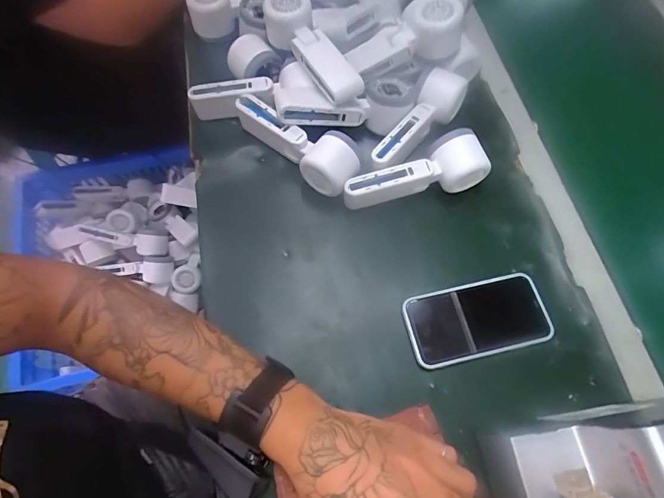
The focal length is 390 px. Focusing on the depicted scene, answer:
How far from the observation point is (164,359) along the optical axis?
0.300 meters

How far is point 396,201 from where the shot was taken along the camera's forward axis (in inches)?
17.82

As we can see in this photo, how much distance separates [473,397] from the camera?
1.249 ft

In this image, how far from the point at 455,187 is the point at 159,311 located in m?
0.332

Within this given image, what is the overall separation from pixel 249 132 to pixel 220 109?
4.5cm

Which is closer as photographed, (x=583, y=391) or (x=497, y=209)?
(x=583, y=391)

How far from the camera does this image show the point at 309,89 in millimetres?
434

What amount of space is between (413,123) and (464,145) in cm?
6.3

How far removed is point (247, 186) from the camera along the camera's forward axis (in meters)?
0.436

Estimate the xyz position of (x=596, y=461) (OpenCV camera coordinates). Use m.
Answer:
(0.193, 0.156, 0.282)

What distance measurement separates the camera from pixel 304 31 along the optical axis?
435 millimetres

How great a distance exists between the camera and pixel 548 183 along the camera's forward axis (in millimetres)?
473

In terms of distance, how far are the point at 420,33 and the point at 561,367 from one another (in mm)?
393

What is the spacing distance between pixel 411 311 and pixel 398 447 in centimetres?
14.9

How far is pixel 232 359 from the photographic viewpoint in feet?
1.019

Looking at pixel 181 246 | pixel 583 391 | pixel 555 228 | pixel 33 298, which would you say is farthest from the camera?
pixel 181 246

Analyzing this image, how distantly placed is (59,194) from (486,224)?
0.822 meters

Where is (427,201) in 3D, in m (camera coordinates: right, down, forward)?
(0.113, -0.056, 0.454)

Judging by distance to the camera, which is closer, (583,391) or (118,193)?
(583,391)

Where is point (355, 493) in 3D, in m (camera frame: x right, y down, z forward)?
(0.015, 0.161, 0.254)

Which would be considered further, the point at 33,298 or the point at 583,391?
the point at 583,391

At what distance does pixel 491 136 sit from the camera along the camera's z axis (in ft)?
1.622

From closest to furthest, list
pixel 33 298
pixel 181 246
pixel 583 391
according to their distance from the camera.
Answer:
pixel 33 298 < pixel 583 391 < pixel 181 246
